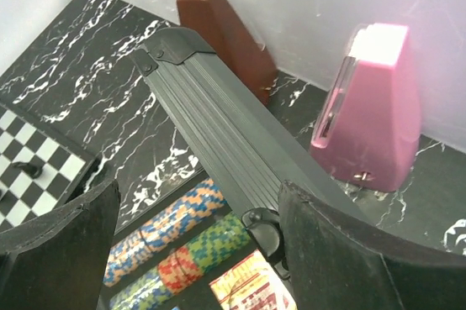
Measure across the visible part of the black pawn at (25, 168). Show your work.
Actual span ~ 4.5 cm
Edge pixels: (12, 164), (40, 173)
Span in the image = sqrt((40 - 12)**2 + (173 - 164)**2) = 29 px
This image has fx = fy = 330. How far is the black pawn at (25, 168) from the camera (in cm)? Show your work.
Distance = focal length * actual span / span in the image = 330 * 4.5 / 29 = 51.2 cm
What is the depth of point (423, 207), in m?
0.358
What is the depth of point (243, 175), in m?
0.182
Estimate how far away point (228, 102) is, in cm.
19.8
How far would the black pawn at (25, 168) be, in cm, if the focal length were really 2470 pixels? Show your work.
Distance = focal length * actual span / span in the image = 2470 * 4.5 / 29 = 383.3 cm
